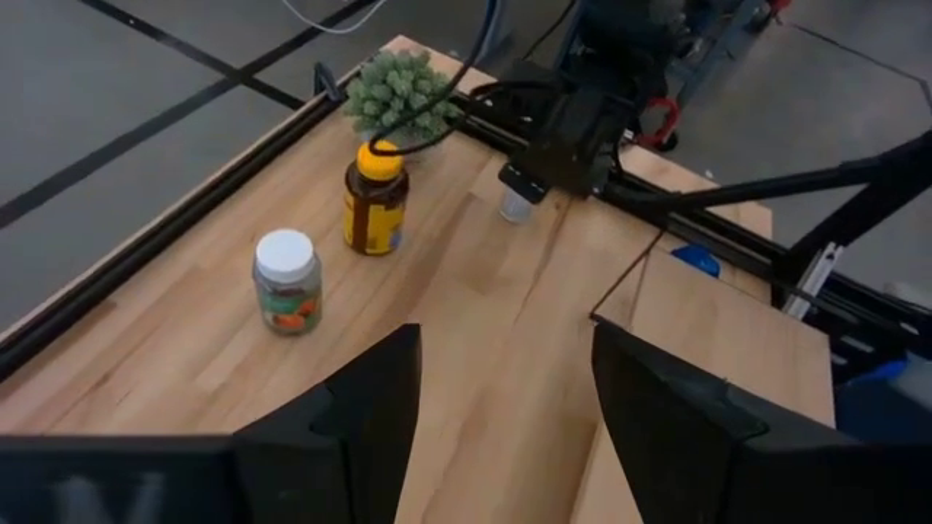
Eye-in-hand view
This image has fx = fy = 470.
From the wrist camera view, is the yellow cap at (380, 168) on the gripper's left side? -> Yes.
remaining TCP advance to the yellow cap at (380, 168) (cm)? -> Approx. 40.5 centimetres.
